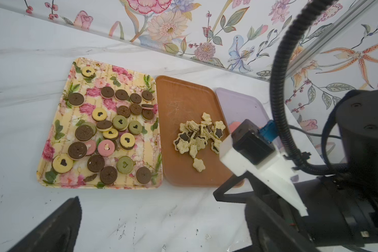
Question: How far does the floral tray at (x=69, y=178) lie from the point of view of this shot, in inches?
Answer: ~11.4 inches.

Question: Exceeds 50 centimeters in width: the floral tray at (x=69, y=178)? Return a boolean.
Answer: False

